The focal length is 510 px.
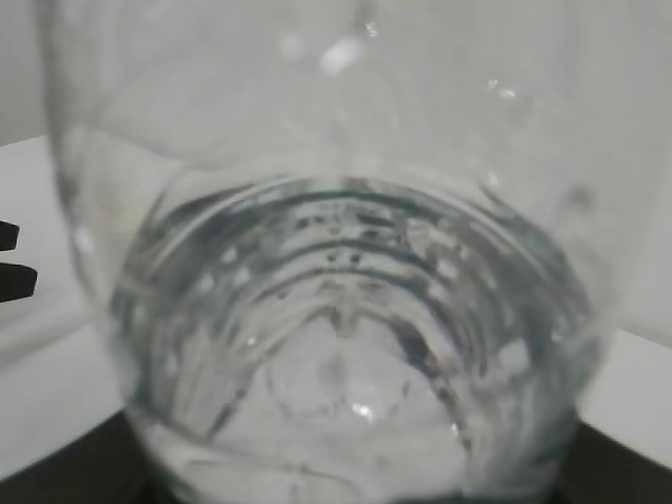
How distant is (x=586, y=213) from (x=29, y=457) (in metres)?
0.483

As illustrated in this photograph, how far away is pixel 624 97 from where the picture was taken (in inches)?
16.95

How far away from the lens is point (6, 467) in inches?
13.08

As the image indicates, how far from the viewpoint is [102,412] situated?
1.229 feet

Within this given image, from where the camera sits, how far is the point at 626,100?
431 mm

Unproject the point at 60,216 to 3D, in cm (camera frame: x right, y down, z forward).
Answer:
(-32.4, -1.9, 60.5)

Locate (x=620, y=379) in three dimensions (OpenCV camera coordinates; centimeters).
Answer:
(23.9, 12.5, 44.2)

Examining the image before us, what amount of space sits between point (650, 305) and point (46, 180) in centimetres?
72.2

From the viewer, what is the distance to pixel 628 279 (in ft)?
1.606

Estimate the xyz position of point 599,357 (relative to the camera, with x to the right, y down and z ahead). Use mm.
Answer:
(232, 111, 464)

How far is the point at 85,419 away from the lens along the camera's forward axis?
368 millimetres

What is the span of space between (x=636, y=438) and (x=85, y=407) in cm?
40.9

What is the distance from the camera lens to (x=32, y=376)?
39.8cm

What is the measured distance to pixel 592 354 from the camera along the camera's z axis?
1.524 feet

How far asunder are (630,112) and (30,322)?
53.9 centimetres

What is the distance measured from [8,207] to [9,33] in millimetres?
298

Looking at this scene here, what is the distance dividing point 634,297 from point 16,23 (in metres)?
0.850

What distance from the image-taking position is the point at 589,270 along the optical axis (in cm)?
49.5
